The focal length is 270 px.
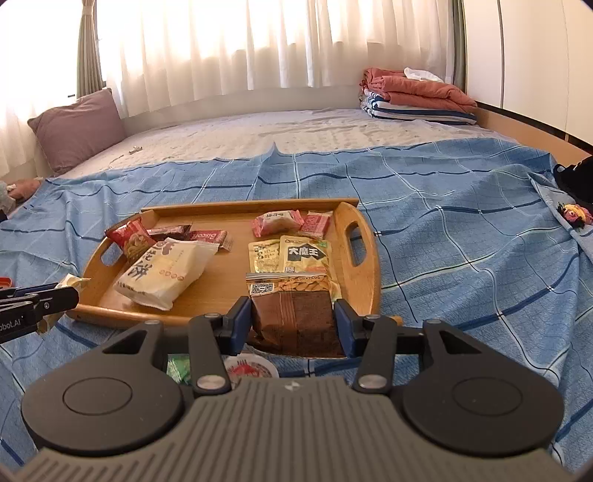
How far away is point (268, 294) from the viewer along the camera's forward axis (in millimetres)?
136

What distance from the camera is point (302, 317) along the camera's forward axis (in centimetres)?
12.6

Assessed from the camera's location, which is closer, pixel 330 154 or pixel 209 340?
pixel 209 340

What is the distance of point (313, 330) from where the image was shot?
0.122 meters

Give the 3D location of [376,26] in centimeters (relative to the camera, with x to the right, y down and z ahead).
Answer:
(48.1, -120.5, 120.6)

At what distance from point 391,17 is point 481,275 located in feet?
5.339

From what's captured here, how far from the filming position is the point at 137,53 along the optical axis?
123.7cm

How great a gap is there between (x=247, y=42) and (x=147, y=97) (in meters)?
0.705

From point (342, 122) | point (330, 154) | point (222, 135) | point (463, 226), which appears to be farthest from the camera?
point (342, 122)

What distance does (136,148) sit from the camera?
1034 millimetres

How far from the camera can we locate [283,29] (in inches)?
47.27

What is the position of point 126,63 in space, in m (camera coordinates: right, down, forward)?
(-1.060, -1.091, 1.264)

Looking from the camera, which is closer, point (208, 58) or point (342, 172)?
point (342, 172)

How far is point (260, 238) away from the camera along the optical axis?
368mm

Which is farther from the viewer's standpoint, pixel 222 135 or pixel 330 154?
pixel 222 135

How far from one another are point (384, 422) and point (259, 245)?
0.312 m

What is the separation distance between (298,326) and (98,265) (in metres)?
0.313

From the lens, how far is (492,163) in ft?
1.949

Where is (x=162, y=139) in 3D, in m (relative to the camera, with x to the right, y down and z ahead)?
(-0.621, -0.455, 1.153)

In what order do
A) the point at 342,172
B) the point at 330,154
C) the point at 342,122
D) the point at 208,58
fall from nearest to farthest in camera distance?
the point at 342,172, the point at 330,154, the point at 342,122, the point at 208,58

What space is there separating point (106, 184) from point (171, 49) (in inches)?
46.08

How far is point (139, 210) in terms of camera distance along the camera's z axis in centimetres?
49.0

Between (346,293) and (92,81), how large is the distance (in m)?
1.944
